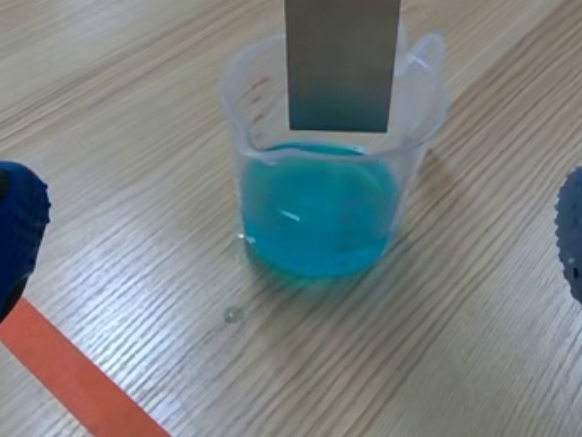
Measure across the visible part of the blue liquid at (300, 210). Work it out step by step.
Physical size: about 6.7 cm
Opposite edges: (242, 210), (395, 210)
Size in pixels = 395 - 242 = 153 px
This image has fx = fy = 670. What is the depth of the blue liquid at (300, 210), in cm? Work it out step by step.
Distance from the camera = focal length * physical size / size in pixels = 670 * 6.7 / 153 = 29.3 cm
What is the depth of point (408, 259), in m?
0.319
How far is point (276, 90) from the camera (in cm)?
32.1
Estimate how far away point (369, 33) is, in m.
0.239
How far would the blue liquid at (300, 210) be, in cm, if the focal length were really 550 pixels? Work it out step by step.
Distance from the camera = focal length * physical size / size in pixels = 550 * 6.7 / 153 = 24.1 cm
